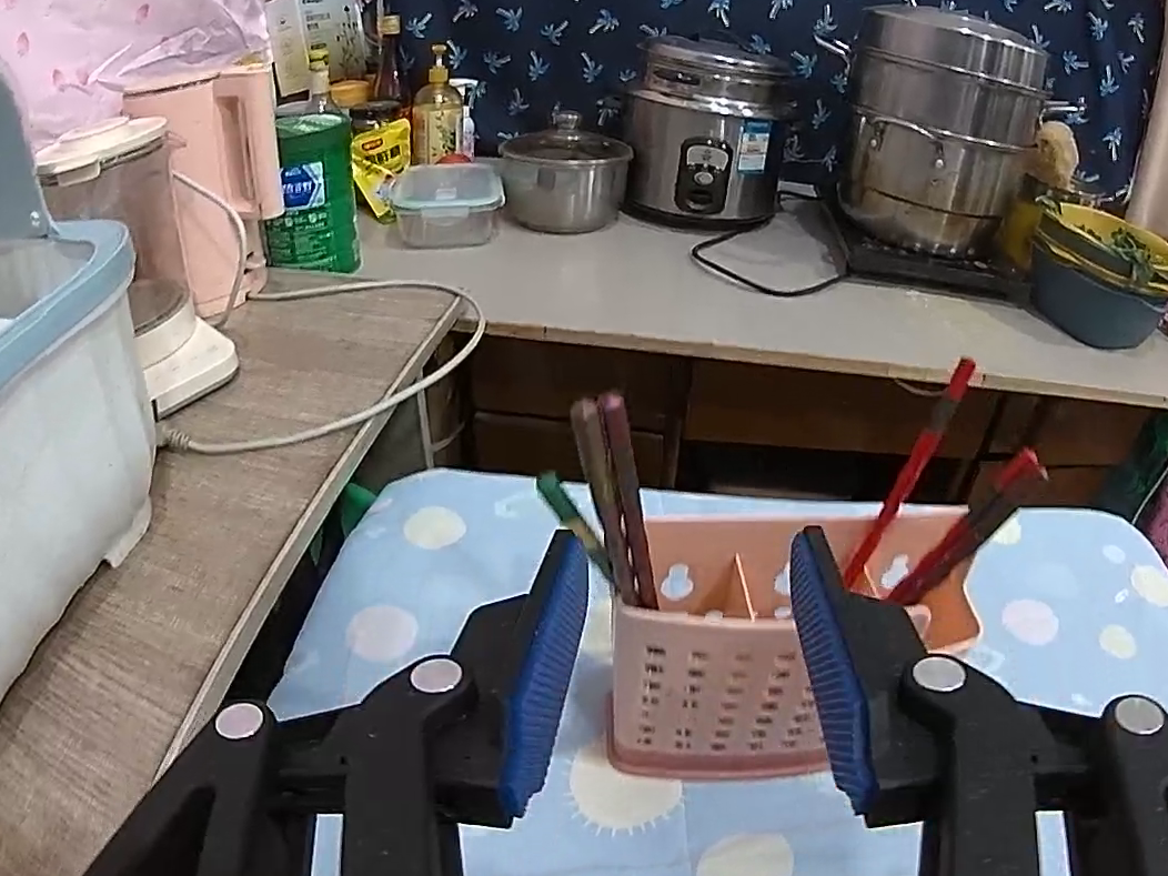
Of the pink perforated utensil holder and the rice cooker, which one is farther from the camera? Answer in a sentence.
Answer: From the camera's viewpoint, the farther of the rice cooker and the pink perforated utensil holder is the rice cooker.
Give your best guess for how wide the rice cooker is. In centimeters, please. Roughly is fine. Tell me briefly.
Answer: The true width of the rice cooker is 23 cm.
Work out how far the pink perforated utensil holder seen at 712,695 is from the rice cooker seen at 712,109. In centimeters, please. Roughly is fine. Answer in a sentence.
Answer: The distance of the pink perforated utensil holder seen at 712,695 from the rice cooker seen at 712,109 is about 77 cm.
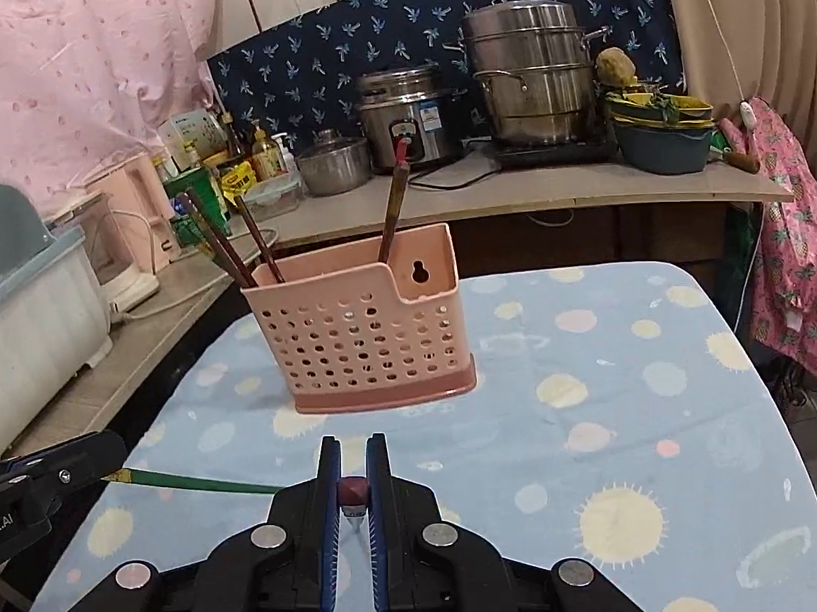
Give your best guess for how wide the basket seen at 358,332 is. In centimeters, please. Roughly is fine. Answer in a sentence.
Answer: The true width of the basket seen at 358,332 is 18 cm.
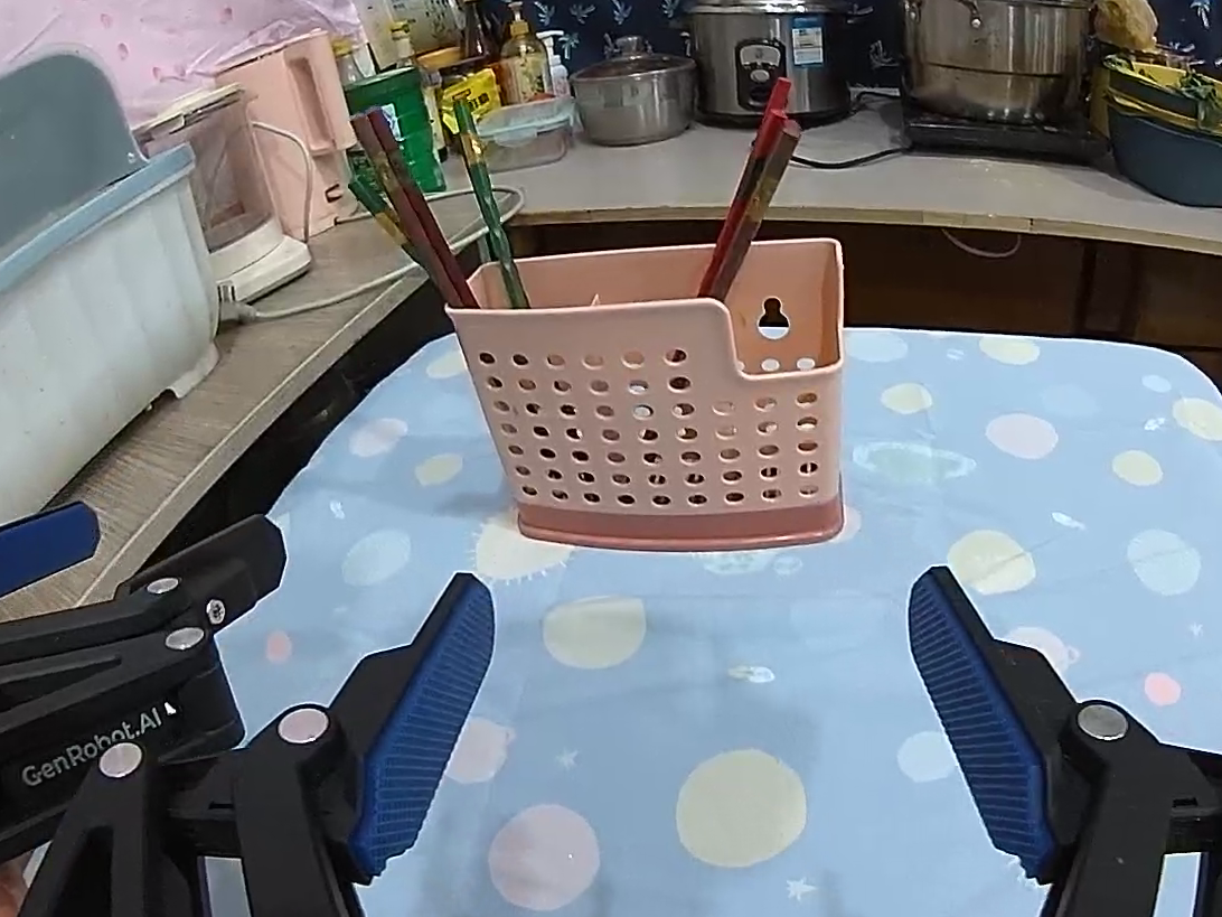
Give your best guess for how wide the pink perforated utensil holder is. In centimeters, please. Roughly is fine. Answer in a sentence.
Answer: The true width of the pink perforated utensil holder is 18 cm.
